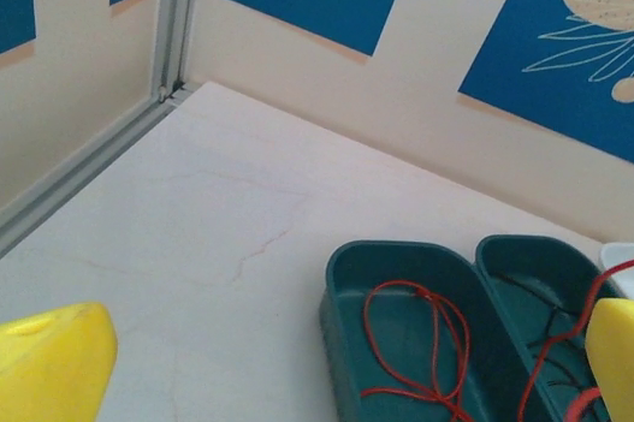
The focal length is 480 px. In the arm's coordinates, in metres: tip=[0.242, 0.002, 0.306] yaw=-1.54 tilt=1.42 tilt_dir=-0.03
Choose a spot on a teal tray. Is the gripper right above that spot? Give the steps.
Teal tray: pixel (361, 265)
Spot straight below the gripper: below the image
Gap right in the image: about 0.102 m
Gap up in the image: about 0.254 m
Image right, in the arm's axes = (cos(yaw), sin(yaw)) = (cos(-1.54), sin(-1.54)) = (0.031, -1.000)
Image up, in the arm's axes = (-sin(yaw), cos(yaw)) = (1.000, 0.031)
Move = gap right * image right + gap up * image up = 0.102 * (0.031, -1.000) + 0.254 * (1.000, 0.031) = (0.257, -0.094) m
New position = tip + move = (0.242, 0.002) + (0.257, -0.094) = (0.499, -0.092) m
Distance to move = sqrt(0.257^2 + (-0.094)^2) = 0.274 m
Lined up (within 0.02 m)? 0.274 >= 0.02, so no
